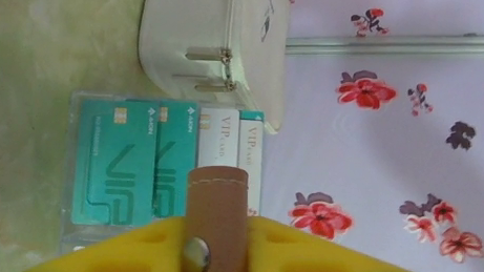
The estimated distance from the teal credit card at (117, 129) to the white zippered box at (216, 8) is 13 centimeters.
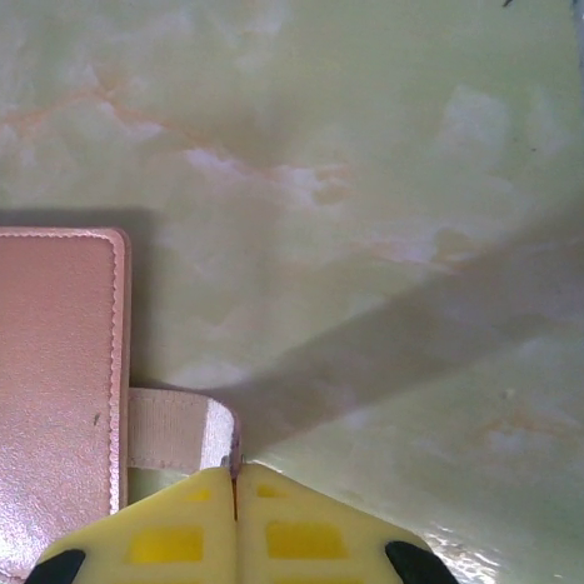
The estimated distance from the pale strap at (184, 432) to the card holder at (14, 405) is 5 centimeters.
